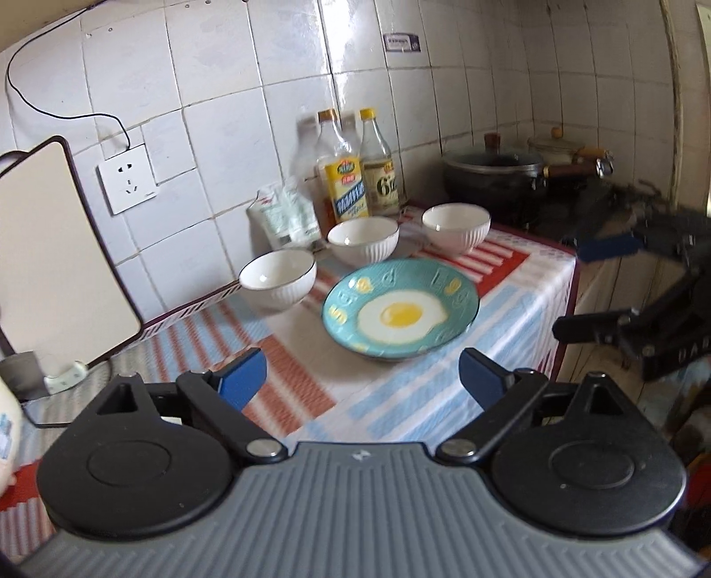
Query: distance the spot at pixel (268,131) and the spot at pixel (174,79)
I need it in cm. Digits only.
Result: 20.4
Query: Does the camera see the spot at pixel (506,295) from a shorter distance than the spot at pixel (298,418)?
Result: no
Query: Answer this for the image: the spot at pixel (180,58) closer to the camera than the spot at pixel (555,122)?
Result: yes
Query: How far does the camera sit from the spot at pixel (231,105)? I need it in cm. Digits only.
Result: 49.6
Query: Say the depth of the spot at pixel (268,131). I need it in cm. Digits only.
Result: 55.5
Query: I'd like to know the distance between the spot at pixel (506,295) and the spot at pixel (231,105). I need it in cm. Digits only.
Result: 54.3
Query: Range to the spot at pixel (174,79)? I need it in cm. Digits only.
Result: 41.7
